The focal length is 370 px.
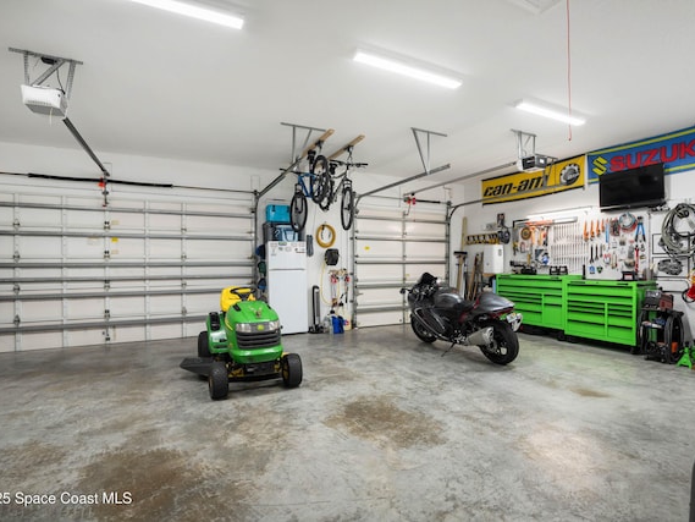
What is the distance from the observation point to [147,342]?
632 cm

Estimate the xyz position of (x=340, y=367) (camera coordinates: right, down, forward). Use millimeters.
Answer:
(-90, 1355, 4696)

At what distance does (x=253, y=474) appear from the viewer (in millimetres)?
2313

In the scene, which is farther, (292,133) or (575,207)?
(575,207)

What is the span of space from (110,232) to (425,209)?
6.24 metres

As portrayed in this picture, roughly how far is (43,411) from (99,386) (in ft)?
2.12

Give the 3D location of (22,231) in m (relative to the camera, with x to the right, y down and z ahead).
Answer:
(-5.04, -0.46, 5.84)

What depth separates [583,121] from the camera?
4.81 m

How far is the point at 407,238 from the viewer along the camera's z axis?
8.19 metres

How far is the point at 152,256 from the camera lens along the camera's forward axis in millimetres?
6567

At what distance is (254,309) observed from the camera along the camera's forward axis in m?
3.89

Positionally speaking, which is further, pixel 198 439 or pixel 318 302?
pixel 318 302

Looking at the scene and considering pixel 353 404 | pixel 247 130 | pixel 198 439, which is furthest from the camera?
pixel 247 130

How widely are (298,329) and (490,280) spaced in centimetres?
409

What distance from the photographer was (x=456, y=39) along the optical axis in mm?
3065

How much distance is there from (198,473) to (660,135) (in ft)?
23.2

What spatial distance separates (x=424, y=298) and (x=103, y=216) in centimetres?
556

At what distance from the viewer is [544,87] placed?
3.90 meters

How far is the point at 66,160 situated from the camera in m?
6.14

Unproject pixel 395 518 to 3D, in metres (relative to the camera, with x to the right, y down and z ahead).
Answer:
(0.25, 1.33, 1.89)

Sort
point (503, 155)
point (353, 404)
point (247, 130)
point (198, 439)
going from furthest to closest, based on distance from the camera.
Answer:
point (503, 155) > point (247, 130) > point (353, 404) > point (198, 439)

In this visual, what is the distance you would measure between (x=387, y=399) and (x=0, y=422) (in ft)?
10.9

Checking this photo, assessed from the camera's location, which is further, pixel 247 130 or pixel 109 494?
pixel 247 130
